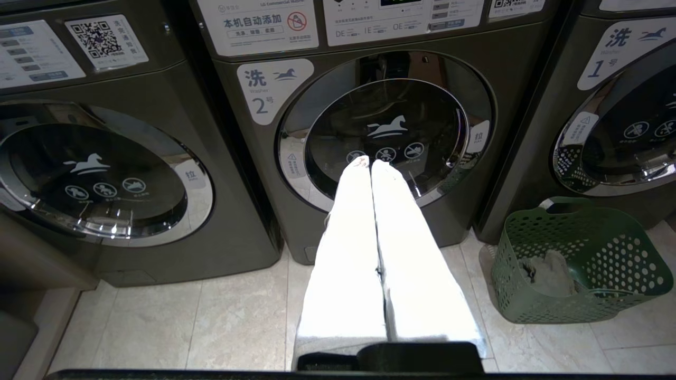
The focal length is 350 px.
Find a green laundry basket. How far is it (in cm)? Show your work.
Location: (620, 273)
Edges: (582, 198), (582, 322)
Apparent size = 322 - 198 = 124 px
Actual size ≈ 40.0 cm
Depth = focal length × actual size / apparent size = 350 × 40.0 / 124 = 112.9 cm
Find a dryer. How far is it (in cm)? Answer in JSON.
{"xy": [125, 186], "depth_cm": 91.3}
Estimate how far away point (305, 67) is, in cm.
68.2
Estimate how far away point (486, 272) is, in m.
1.28
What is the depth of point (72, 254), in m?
1.15
